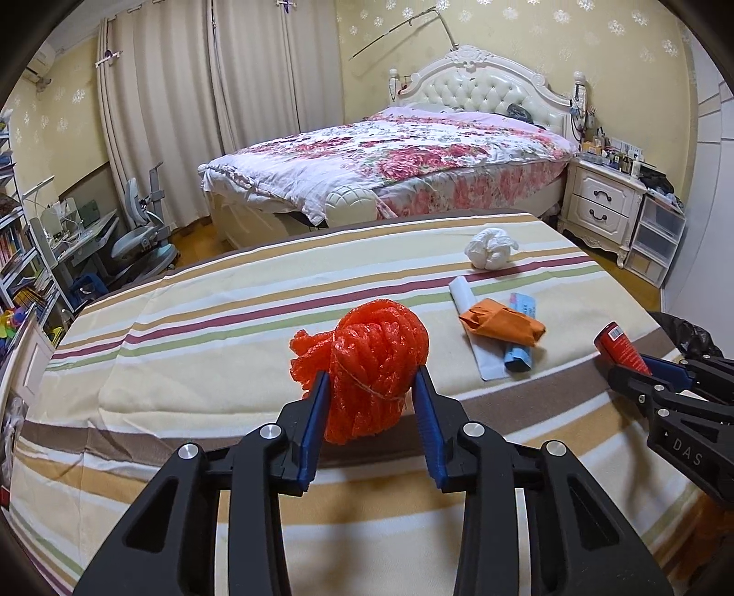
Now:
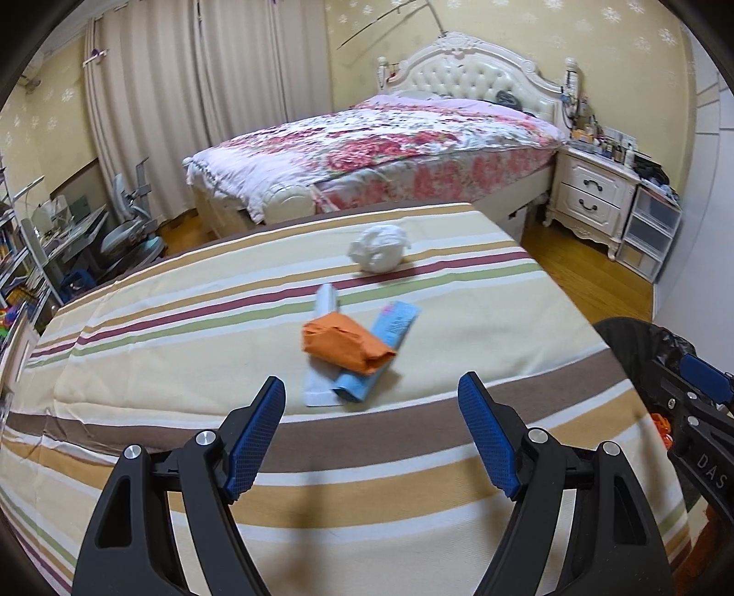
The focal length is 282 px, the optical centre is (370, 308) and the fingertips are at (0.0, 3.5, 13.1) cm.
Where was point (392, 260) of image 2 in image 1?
[504, 258]
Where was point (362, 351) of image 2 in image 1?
[531, 327]
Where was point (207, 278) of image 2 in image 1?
[304, 271]
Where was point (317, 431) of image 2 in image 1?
[501, 400]
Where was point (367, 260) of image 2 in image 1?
[484, 258]
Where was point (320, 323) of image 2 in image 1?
[484, 306]
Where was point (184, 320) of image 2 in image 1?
[292, 313]
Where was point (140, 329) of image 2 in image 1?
[227, 324]
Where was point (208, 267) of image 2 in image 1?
[300, 260]
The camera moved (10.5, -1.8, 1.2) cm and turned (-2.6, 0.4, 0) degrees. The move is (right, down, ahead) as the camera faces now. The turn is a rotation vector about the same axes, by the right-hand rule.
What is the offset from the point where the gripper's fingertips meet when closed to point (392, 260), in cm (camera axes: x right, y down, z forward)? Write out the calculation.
Match in image 1: (504, 258)
Lens distortion: too large to triangulate
Estimated depth ≈ 22.3 cm
Right of the camera = (x - centre x) × depth / focal length = (392 - 370) × 22.3 / 282 = 1.7 cm
Down from the camera = (y - centre y) × depth / focal length = (260 - 308) × 22.3 / 282 = -3.8 cm
Offset = (right, down, depth) - fingertips = (1.7, -3.8, 22.3) - (0.0, 3.5, 13.1) = (1.7, -7.3, 9.2) cm
Between the fingers? no
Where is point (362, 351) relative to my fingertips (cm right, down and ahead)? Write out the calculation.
Match in image 1: (531, 327)
Lens distortion: too large to triangulate
Estimated depth ≈ 14.9 cm
Right of the camera = (x - centre x) × depth / focal length = (362 - 370) × 14.9 / 282 = -0.4 cm
Down from the camera = (y - centre y) × depth / focal length = (351 - 308) × 14.9 / 282 = 2.3 cm
Offset = (right, down, depth) - fingertips = (-0.4, 2.3, 14.9) - (0.0, 3.5, 13.1) = (-0.4, -1.2, 1.8) cm
Between the fingers? no
